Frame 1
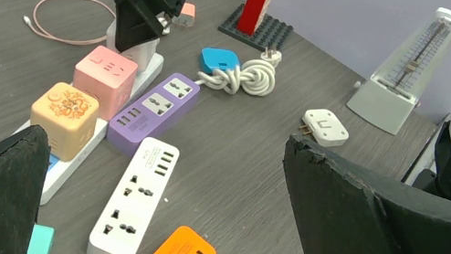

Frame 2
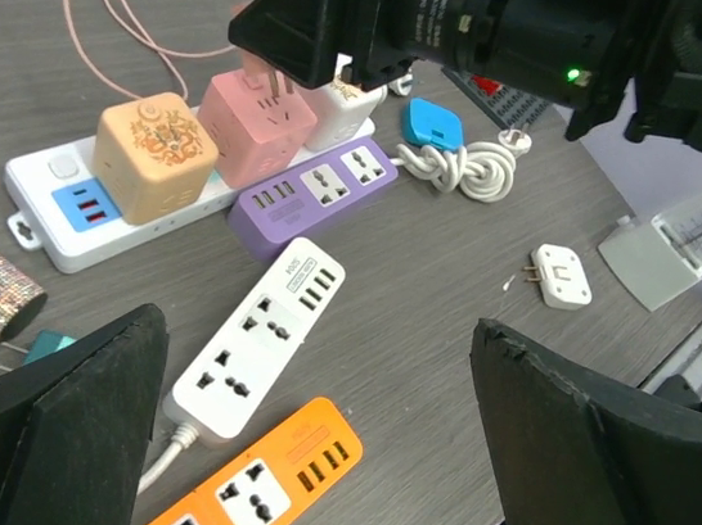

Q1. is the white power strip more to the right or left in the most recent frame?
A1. Left

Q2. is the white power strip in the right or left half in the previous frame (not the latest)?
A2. Left

